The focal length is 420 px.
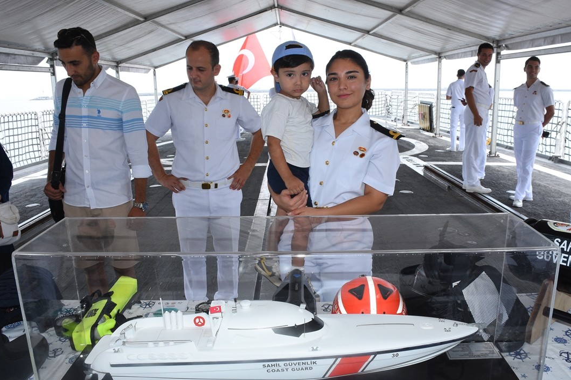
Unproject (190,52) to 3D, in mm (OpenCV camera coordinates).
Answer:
(-604, -878, 2674)

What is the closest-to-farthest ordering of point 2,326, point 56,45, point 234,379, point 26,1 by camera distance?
point 234,379 < point 2,326 < point 56,45 < point 26,1

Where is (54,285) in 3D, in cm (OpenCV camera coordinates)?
(-83, 34, 149)

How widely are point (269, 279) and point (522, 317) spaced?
87 cm

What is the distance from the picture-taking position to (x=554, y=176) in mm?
8137

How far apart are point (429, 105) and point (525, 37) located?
722 centimetres

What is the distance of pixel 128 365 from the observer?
115cm

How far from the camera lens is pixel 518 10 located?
6.93m

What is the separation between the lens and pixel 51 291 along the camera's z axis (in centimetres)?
148

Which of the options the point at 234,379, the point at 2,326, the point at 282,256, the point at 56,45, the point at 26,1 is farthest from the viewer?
the point at 26,1

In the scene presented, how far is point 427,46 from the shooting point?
43.4ft

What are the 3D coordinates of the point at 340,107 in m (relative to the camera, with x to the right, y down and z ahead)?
(0.27, -0.40, 2.02)

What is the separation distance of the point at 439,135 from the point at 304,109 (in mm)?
13788

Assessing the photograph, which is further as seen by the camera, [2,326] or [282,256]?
[2,326]

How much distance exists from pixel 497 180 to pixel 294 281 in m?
7.59

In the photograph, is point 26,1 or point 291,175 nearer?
point 291,175

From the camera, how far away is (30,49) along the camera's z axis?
6.85m

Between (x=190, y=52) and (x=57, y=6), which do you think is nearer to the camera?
(x=190, y=52)

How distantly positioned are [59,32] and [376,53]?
53.8ft

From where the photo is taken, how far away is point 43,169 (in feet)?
32.0

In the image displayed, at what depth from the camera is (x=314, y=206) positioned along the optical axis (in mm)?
2157

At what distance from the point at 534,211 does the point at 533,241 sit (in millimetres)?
5141

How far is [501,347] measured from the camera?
4.62ft
